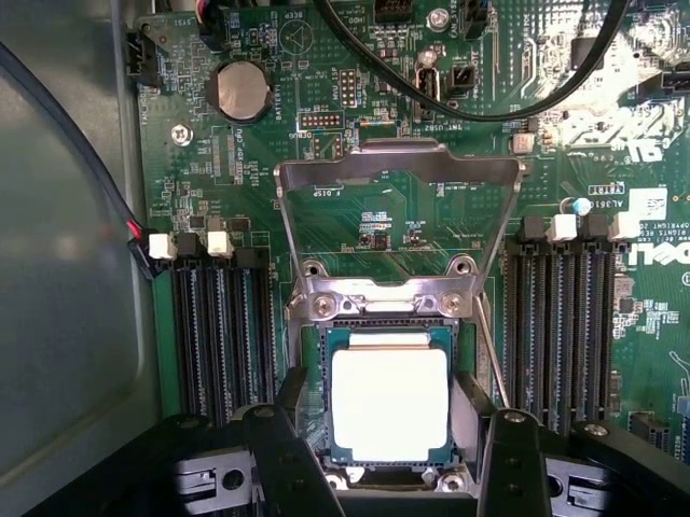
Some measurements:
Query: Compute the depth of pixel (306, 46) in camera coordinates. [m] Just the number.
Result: 0.152
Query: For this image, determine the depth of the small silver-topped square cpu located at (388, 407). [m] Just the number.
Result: 0.156
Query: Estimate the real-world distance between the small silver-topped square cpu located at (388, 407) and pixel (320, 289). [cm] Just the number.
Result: 5.0
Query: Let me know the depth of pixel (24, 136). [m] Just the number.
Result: 0.108
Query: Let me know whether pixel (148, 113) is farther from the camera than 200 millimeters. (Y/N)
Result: N
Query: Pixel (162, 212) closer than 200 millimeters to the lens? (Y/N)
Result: Y
